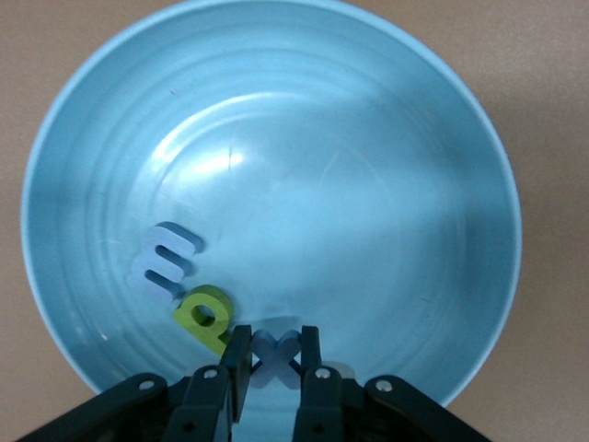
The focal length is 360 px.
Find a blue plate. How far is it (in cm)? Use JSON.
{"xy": [368, 184], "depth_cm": 15.4}
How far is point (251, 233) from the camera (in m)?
0.162
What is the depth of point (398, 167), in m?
0.150
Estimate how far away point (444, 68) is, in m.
0.120
